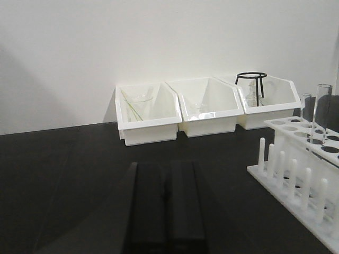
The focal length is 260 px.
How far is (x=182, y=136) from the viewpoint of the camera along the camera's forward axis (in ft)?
2.234

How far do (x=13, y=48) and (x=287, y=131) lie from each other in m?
0.716

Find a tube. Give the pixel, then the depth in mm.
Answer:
[319, 114], 371 mm

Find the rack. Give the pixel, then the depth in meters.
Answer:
(297, 177), 0.414 meters

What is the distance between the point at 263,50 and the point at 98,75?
0.537 metres

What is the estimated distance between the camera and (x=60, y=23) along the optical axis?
730 millimetres

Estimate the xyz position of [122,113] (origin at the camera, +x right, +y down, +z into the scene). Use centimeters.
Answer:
(-9.8, -0.7, 63.4)

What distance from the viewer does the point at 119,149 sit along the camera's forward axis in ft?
2.066

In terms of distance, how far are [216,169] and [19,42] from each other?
0.627m

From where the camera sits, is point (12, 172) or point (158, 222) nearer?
point (158, 222)

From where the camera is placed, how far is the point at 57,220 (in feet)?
1.336

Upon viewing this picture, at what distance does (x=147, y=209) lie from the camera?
84mm

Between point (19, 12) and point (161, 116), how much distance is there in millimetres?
473

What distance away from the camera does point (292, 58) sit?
88.9 cm

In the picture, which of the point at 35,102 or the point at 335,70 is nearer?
the point at 35,102

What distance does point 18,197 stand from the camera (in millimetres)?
473

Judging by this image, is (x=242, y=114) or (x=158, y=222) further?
(x=242, y=114)

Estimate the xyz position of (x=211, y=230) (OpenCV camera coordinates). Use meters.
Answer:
(0.013, 0.031, 0.072)

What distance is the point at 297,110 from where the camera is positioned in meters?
0.788
